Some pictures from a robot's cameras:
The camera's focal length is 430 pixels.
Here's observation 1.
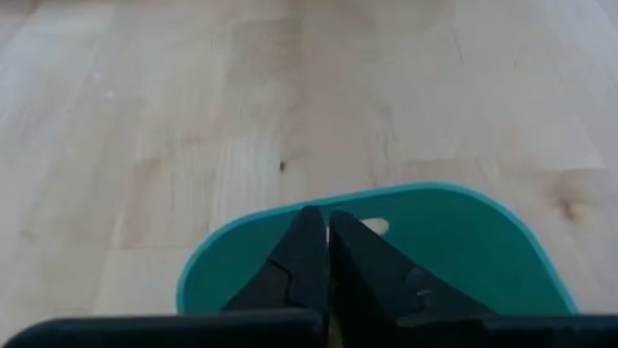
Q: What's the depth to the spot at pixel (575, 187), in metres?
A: 0.194 metres
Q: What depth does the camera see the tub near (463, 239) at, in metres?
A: 0.135 metres
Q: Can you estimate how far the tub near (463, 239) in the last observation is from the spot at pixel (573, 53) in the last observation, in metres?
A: 0.171 metres
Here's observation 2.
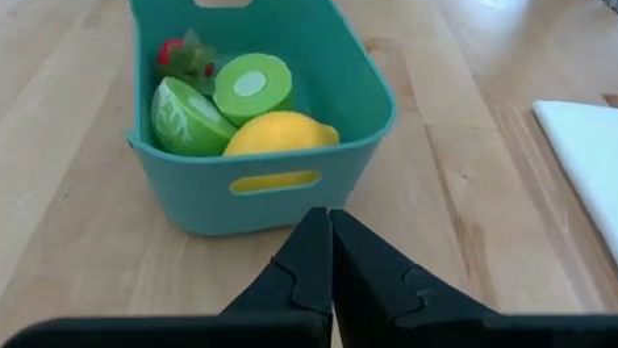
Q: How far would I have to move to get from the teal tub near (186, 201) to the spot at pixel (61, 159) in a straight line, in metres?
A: 0.090 metres
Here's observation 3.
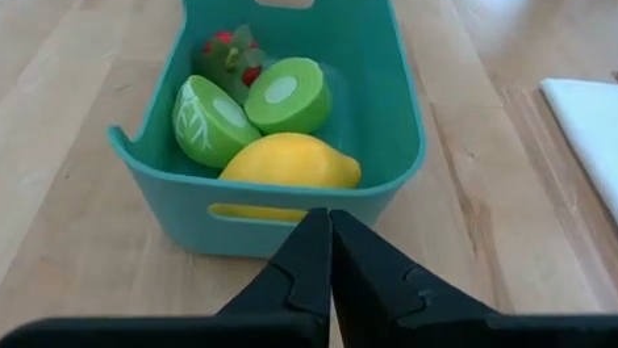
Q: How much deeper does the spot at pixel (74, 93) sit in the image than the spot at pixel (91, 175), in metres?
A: 0.034 metres
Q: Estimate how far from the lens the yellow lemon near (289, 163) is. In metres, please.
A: 0.151 metres
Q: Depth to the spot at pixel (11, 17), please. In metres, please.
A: 0.260 metres
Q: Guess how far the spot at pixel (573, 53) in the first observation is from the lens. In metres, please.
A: 0.241 metres
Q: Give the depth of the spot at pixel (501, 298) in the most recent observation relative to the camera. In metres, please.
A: 0.172 metres
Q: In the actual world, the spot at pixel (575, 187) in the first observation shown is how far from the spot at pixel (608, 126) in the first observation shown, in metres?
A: 0.043 metres
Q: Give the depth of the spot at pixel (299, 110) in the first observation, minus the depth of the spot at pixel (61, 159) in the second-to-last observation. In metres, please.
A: 0.031 metres
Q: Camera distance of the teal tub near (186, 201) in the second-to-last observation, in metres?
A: 0.155 metres
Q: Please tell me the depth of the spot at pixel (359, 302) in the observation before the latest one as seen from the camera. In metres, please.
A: 0.077 metres
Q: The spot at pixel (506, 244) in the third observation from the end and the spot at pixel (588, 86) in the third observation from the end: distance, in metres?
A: 0.150 metres
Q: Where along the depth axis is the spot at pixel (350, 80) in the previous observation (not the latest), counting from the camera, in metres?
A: 0.200 metres
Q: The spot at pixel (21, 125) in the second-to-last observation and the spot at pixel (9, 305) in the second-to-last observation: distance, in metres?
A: 0.103 metres
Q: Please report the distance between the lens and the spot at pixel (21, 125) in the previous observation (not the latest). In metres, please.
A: 0.213 metres
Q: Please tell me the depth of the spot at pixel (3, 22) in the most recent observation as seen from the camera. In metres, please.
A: 0.256 metres
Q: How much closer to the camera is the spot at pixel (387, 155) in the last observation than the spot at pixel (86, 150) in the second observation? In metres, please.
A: 0.038 metres
